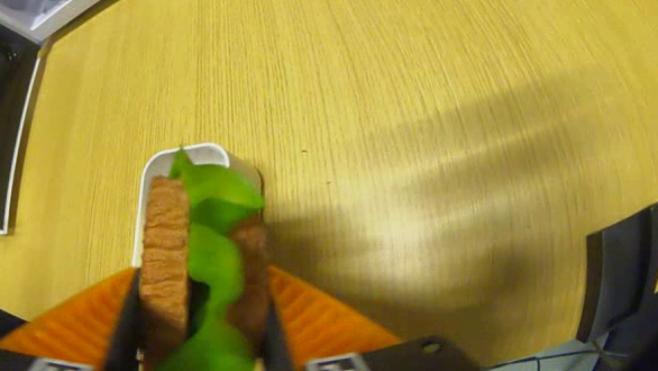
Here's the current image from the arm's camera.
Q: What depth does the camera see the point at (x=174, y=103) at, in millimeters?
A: 286 millimeters from the camera.
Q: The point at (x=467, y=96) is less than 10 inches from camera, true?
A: Yes.
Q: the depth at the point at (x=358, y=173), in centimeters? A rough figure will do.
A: Maybe 23 centimeters.
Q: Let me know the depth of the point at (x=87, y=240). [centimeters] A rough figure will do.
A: Close to 28 centimeters.
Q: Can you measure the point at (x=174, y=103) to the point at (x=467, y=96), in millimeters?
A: They're about 240 millimeters apart.
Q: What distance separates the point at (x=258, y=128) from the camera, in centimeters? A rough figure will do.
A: It's 26 centimeters away.
